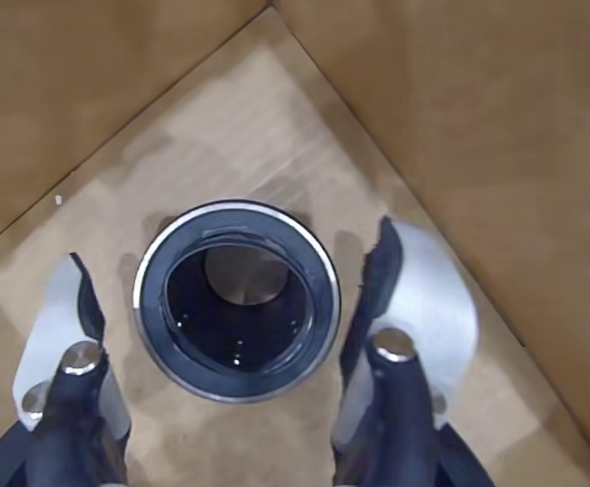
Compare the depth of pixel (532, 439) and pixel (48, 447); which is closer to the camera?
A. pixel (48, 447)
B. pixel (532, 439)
A. pixel (48, 447)
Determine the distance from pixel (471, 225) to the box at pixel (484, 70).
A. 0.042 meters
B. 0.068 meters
B. 0.068 meters
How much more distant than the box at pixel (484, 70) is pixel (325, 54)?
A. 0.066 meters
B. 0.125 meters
A. 0.066 meters
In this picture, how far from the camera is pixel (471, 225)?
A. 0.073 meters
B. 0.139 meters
B. 0.139 meters
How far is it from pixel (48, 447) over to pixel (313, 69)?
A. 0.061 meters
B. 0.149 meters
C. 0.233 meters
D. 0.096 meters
B. 0.149 meters
